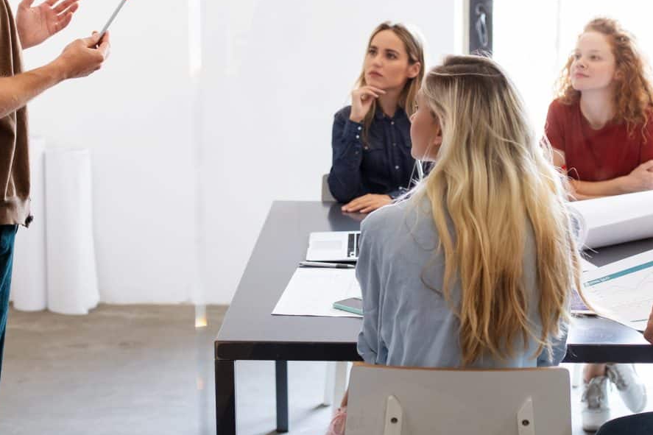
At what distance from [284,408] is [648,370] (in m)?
1.19

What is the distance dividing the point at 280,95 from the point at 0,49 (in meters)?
1.61

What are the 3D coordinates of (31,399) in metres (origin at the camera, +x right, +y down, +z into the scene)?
(-0.84, 0.51, 3.42)

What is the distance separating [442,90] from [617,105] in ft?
4.36

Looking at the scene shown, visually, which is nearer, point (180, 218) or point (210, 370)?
point (210, 370)

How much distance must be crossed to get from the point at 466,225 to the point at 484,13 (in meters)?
2.61

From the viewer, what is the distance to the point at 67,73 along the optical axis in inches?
81.3

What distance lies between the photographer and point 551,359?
1.75 meters

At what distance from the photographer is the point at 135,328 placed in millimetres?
4011

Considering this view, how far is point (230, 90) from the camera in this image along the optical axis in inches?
140

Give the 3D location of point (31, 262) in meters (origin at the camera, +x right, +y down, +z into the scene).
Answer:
(-1.02, 0.15, 4.16)

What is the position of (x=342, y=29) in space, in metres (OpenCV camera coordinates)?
(0.05, -0.60, 3.75)

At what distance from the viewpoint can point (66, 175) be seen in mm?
4088

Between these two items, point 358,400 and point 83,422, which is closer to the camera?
point 358,400

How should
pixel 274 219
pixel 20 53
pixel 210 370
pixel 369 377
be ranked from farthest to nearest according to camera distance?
pixel 210 370, pixel 274 219, pixel 20 53, pixel 369 377

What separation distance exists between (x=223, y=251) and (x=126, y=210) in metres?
0.68

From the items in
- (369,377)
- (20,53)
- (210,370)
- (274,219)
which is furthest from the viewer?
(210,370)

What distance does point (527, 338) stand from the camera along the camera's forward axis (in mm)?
1713

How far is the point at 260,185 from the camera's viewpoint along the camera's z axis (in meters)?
3.64

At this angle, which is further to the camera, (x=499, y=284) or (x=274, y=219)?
(x=274, y=219)

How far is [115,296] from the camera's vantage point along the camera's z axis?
4.24m

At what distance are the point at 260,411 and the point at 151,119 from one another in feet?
4.38

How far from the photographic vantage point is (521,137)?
5.84 ft
